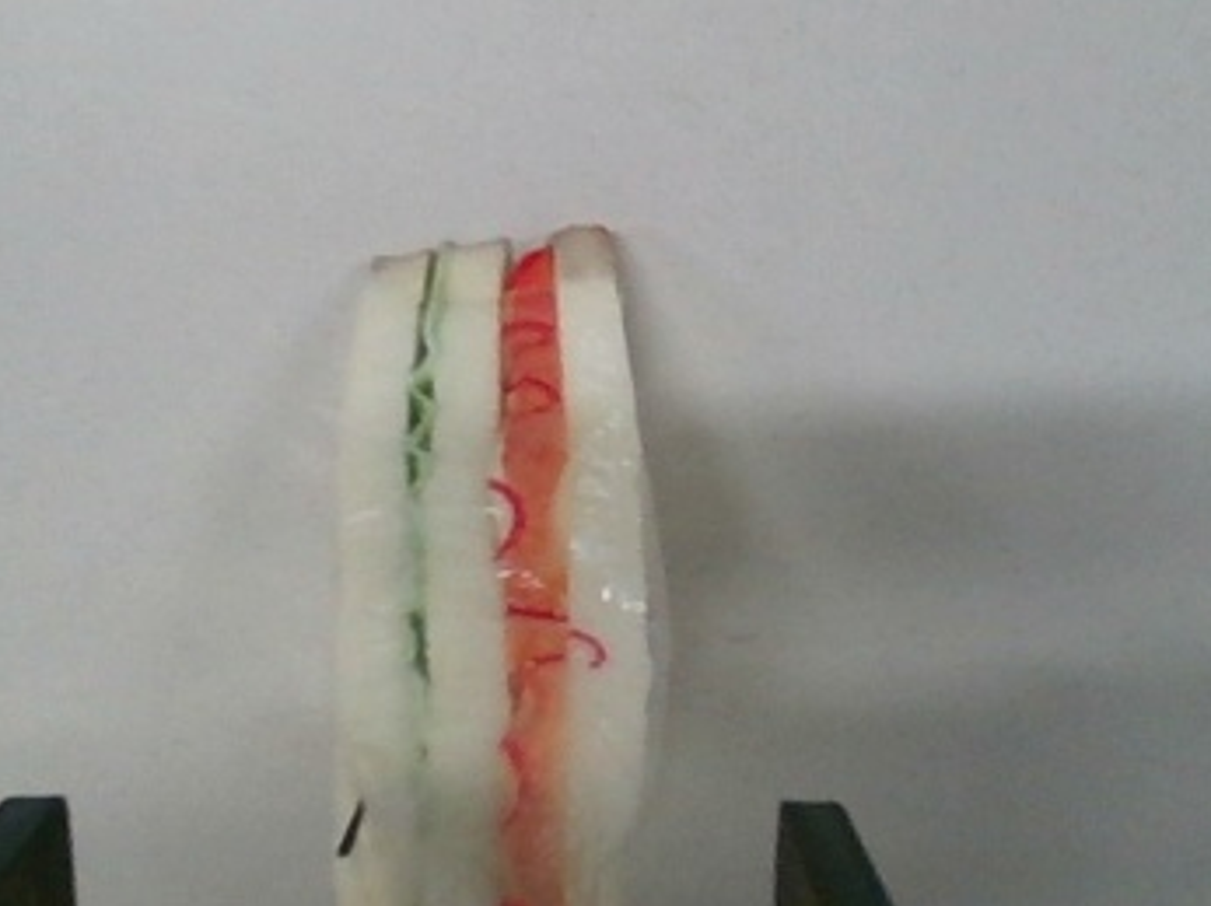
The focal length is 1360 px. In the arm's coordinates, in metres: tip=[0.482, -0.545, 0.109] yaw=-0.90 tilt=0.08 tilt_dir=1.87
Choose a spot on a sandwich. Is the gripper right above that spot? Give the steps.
Sandwich: pixel (488, 697)
Going straight down, the gripper lands at: (466, 728)
Gap right in the image: about 0.003 m
Gap up in the image: about 0.004 m
Image right, in the arm's axes = (cos(yaw), sin(yaw)) = (cos(-0.90), sin(-0.90)) = (0.622, -0.783)
Image up, in the arm's axes = (-sin(yaw), cos(yaw)) = (0.783, 0.622)
Move = gap right * image right + gap up * image up = 0.003 * (0.622, -0.783) + 0.004 * (0.783, 0.622) = (0.005, 0.000) m
New position = tip + move = (0.482, -0.545) + (0.005, 0.000) = (0.487, -0.545) m
Distance to move = sqrt(0.005^2 + 0.000^2) = 0.005 m
Lined up (within 0.02 m)? 0.005 < 0.02, so yes
